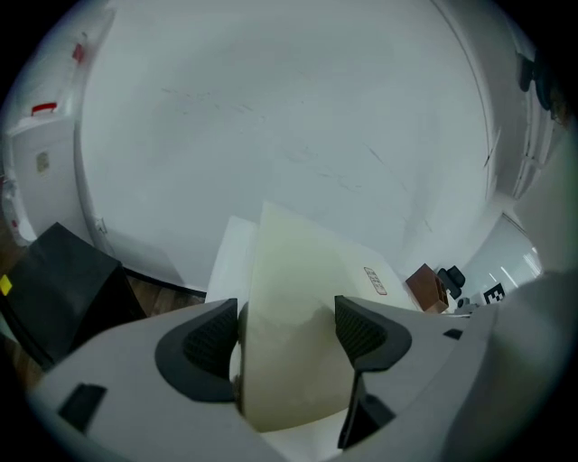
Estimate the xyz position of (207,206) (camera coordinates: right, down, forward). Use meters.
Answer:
(-0.277, -0.088, 0.422)

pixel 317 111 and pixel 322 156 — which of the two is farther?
pixel 322 156

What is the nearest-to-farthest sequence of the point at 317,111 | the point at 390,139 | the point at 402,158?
the point at 317,111, the point at 390,139, the point at 402,158

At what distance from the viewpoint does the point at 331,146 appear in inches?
14.78

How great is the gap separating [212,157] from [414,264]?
1.717 m

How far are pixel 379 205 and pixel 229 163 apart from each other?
2.040ft

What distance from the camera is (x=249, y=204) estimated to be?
0.449 m

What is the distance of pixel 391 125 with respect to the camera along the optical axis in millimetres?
341

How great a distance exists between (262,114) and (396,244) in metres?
1.013

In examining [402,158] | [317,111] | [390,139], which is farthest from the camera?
[402,158]

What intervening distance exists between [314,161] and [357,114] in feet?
0.686

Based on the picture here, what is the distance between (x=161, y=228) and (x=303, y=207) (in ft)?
1.892

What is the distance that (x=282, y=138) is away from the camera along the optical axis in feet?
1.126

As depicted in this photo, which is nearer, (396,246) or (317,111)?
(317,111)

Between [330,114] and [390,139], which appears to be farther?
[390,139]

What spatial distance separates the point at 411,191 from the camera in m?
0.526

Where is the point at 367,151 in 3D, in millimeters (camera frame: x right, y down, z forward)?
(274, -282, 395)

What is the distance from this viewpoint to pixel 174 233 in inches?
17.93

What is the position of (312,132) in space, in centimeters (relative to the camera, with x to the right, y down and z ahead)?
(6.9, -29.2, 34.3)

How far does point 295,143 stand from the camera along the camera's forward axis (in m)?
0.356

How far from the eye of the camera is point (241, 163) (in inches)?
14.41

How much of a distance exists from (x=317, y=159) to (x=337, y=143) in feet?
0.274

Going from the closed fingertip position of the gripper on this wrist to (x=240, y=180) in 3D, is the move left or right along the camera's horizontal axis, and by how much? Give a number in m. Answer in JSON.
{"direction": "left", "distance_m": 0.156}

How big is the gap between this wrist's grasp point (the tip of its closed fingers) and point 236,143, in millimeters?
404

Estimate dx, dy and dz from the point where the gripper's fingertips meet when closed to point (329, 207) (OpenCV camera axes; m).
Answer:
(0.151, -0.146, 0.402)

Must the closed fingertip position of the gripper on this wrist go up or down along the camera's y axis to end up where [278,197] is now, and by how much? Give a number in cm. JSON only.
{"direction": "up", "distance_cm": 17.1}

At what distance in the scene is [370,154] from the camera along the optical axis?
0.403 metres
